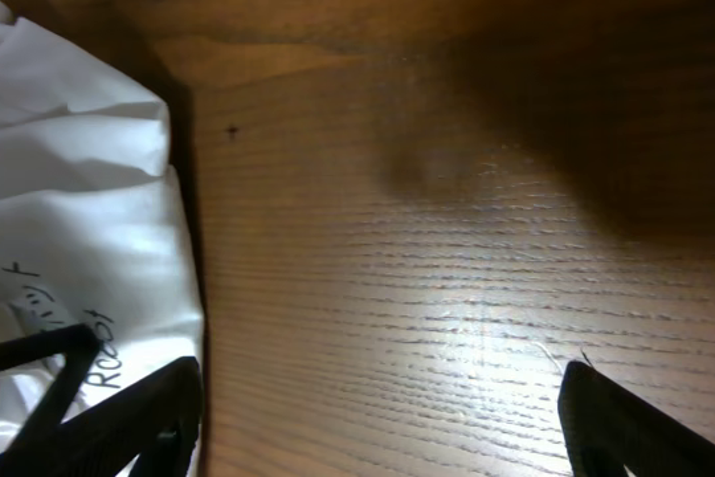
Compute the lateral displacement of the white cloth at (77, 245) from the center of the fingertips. left: 4.7 inches
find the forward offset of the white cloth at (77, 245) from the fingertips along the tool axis 3.0 inches
